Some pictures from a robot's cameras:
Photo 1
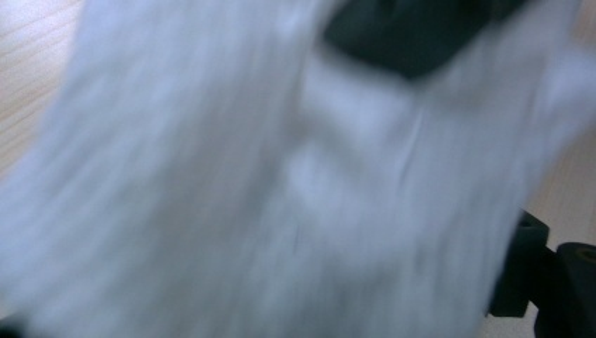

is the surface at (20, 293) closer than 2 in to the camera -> No
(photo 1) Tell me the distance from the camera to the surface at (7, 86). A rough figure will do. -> It's roughly 5 in from the lens.
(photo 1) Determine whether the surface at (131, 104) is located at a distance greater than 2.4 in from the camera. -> Yes
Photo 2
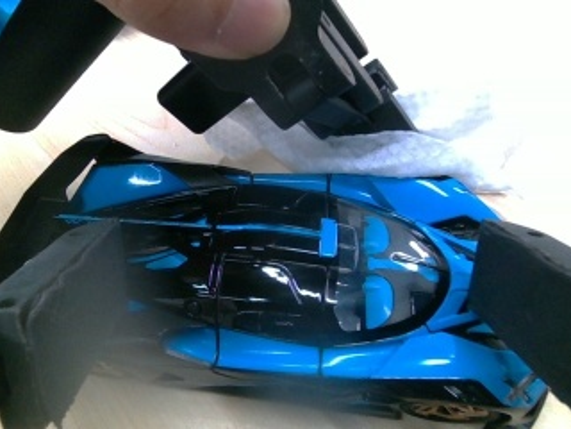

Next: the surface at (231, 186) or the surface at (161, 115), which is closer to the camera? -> That would be the surface at (231, 186).
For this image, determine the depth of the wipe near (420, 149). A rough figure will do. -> It's roughly 5 in from the lens.
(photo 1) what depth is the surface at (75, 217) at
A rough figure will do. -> Somewhere near 3 in.
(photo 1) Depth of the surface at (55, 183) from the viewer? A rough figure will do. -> About 4 in.
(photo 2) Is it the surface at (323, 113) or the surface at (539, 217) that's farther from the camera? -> the surface at (539, 217)
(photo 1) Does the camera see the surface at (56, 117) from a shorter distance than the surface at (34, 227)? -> No
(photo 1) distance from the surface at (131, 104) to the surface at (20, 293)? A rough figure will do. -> I get 3 in.
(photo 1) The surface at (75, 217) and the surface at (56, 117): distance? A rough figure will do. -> It's about 3 in.
